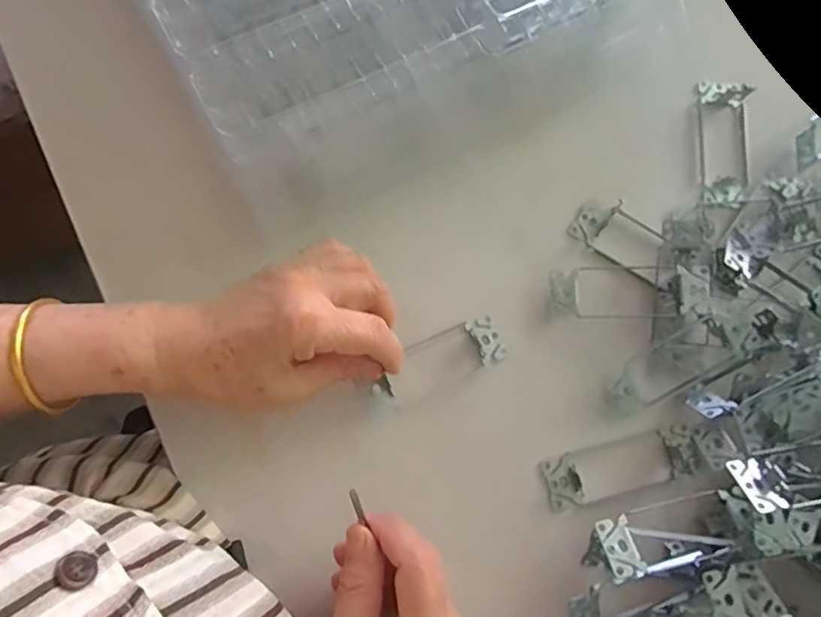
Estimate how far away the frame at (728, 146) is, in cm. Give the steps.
Endpoints: (703, 80), (703, 198)
True span ≈ 9.0 cm
Span in the image = 198 − 80 = 118 px
Focal length ≈ 560 px
Distance from the camera = focal length × true span / span in the image = 560 × 9.0 / 118 = 42.7 cm
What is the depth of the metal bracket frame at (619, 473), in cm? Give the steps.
Endpoints: (545, 488), (696, 445)
True span ≈ 10.5 cm
Span in the image = √((696 − 545)² + (488 − 445)²) = 157 px
Distance from the camera = focal length × true span / span in the image = 560 × 10.5 / 157 = 37.5 cm
